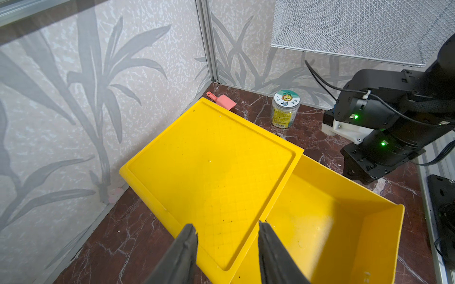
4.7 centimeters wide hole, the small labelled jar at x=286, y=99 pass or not No
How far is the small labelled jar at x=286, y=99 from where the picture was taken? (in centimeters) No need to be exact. 49
